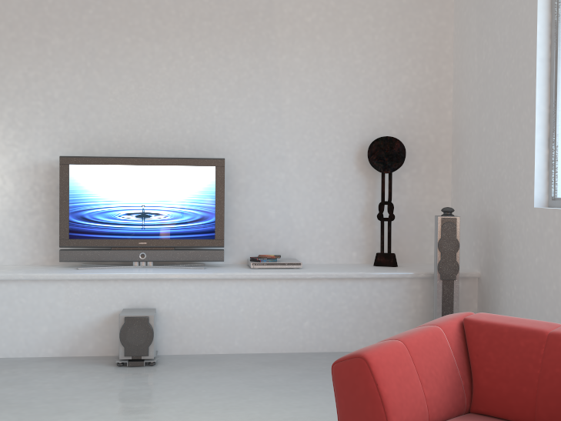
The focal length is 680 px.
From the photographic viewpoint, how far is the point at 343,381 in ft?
8.69

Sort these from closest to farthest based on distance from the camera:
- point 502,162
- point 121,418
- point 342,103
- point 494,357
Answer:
point 494,357 → point 121,418 → point 502,162 → point 342,103

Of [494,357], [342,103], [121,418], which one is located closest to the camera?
[494,357]

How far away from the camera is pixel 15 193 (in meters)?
5.74

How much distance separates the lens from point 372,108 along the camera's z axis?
6.14 m

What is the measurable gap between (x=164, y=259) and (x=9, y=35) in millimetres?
2299

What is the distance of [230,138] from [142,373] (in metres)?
2.20

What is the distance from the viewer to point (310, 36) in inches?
238

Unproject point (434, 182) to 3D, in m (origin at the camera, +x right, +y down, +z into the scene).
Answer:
(1.40, -0.26, 6.24)

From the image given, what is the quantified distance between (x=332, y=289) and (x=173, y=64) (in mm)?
2365

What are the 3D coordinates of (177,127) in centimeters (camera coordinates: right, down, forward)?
(-90, -72, 591)

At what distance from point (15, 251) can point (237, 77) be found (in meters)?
2.42

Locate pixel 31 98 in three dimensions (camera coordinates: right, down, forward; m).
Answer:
(-2.11, -0.95, 5.73)

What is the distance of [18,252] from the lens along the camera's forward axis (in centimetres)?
576

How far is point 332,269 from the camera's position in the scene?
566cm

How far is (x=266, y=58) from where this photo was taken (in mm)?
5993

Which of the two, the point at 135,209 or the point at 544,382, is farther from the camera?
the point at 135,209

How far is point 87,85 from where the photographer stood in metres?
5.79

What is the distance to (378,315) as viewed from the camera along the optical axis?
18.3ft

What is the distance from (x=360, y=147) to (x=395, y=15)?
1225 mm

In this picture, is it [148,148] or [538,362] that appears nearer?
[538,362]

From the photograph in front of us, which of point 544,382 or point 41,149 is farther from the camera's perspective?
point 41,149

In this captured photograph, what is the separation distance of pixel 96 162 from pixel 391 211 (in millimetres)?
2526
